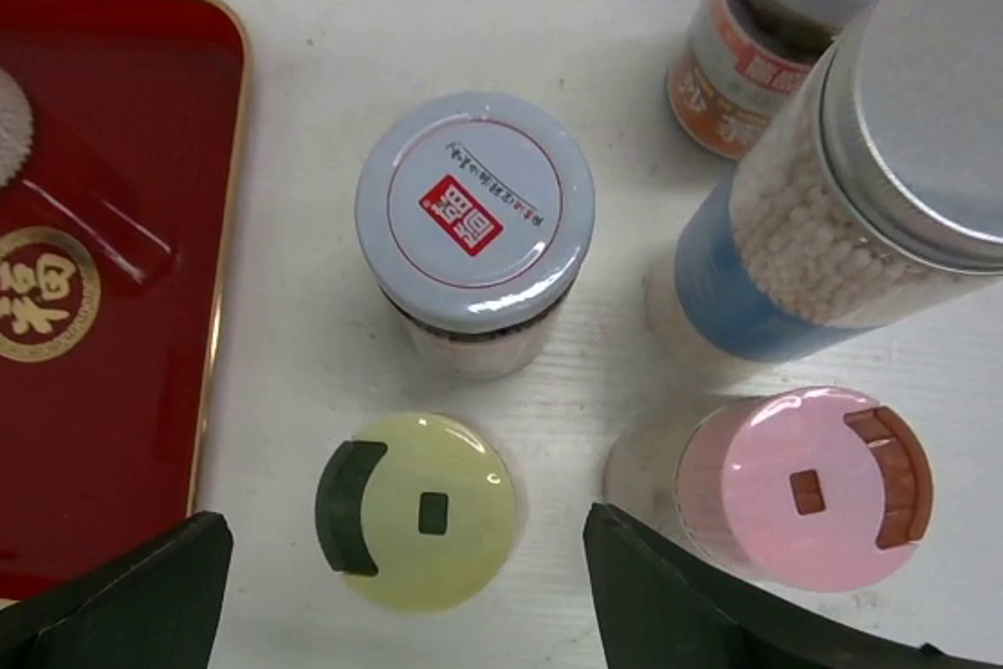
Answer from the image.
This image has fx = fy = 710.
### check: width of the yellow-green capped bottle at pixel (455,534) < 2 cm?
no

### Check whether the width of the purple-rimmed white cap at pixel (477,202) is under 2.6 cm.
no

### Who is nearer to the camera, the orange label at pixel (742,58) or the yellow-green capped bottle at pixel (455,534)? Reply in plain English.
The yellow-green capped bottle is closer.

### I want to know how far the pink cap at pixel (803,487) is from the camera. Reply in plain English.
About 15.8 cm.

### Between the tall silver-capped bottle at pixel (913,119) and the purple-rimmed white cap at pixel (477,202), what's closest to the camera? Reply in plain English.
The tall silver-capped bottle is the nearer one.

